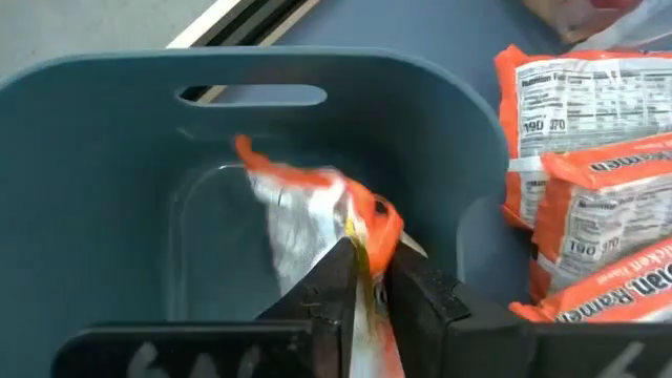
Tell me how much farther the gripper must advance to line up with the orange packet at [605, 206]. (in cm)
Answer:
approximately 5.0 cm
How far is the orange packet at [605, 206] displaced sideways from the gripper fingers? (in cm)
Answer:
right 11.5 cm
